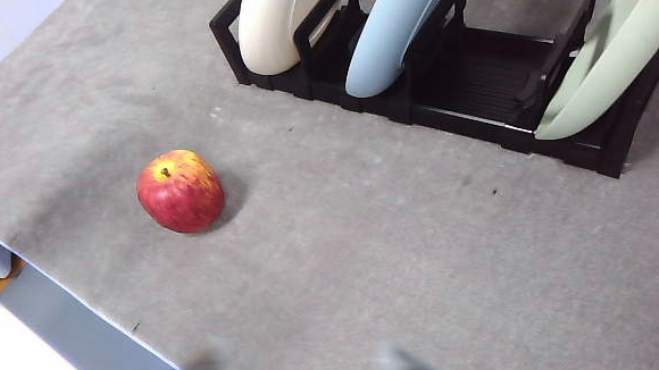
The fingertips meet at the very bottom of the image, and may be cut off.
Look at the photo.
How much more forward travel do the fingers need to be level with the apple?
approx. 323 mm

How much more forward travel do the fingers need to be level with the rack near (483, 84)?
approx. 382 mm

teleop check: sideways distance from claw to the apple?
left by 108 mm

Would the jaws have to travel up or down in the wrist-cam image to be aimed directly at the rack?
up

